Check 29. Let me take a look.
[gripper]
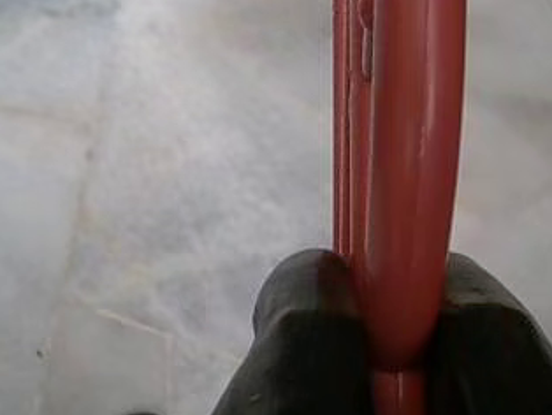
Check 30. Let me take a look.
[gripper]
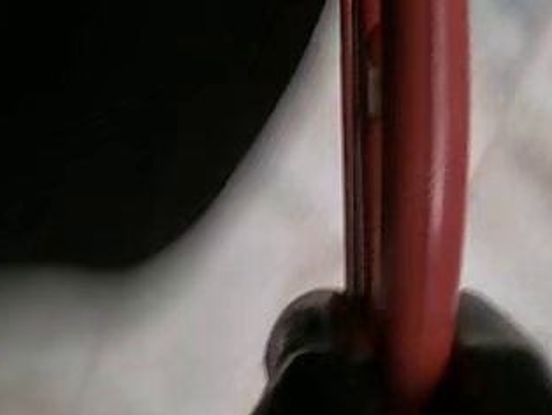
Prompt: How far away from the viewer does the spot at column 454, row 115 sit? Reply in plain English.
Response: 6.6 centimetres from the camera.

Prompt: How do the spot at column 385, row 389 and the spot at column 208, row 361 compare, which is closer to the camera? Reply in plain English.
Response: The spot at column 385, row 389.

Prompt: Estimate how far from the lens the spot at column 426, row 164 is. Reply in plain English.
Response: Roughly 6.5 centimetres.

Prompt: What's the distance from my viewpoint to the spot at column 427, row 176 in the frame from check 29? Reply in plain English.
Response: Depth: 6.8 centimetres.

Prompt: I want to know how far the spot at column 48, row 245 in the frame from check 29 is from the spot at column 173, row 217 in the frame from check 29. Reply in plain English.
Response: They're about 11.6 centimetres apart.

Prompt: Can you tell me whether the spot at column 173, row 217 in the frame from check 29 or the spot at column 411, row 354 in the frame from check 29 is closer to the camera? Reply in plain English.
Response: That's the spot at column 411, row 354 in the frame from check 29.

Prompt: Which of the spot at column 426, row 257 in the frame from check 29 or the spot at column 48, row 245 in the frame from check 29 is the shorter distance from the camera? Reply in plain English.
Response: The spot at column 426, row 257 in the frame from check 29 is closer.

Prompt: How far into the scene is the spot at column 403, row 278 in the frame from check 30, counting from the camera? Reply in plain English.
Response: 6.6 centimetres from the camera.

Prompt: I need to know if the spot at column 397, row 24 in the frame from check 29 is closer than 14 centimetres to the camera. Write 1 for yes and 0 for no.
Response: 1

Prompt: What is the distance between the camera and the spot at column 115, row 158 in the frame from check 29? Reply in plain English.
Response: It's about 67.1 centimetres away.

